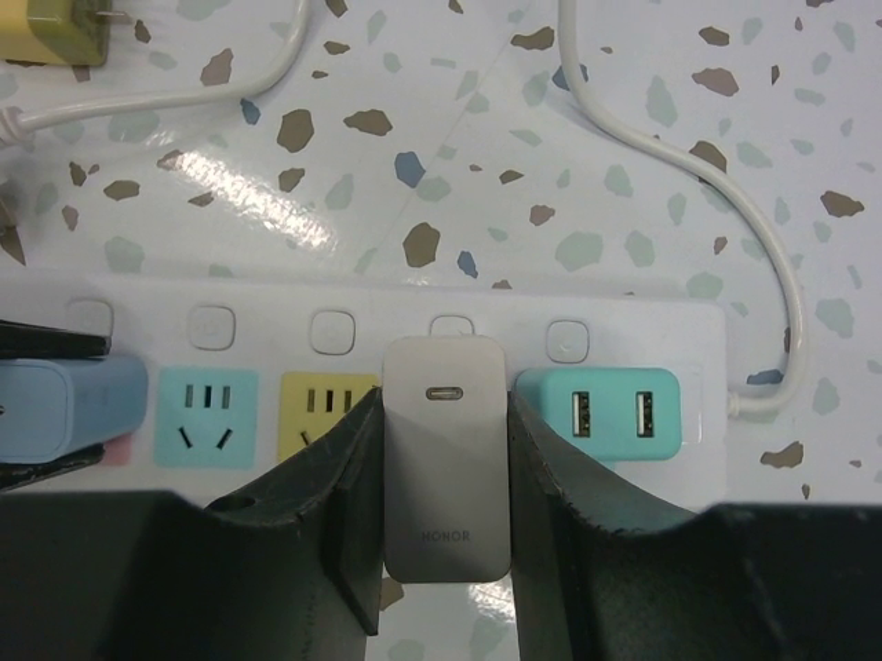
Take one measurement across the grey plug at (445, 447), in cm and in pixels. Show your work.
Actual size ~ 5.5 cm
Opposite edges: (444, 337), (448, 582)
Size in pixels = sqrt((448 - 444)**2 + (582 - 337)**2) = 245 px
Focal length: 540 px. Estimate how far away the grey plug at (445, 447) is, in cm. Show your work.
Depth = focal length * actual size / size in pixels = 540 * 5.5 / 245 = 12.1 cm
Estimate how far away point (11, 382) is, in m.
0.140
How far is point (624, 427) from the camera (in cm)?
14.9
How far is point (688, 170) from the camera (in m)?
0.232
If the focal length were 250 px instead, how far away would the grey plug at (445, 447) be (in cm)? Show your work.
Depth = focal length * actual size / size in pixels = 250 * 5.5 / 245 = 5.6 cm
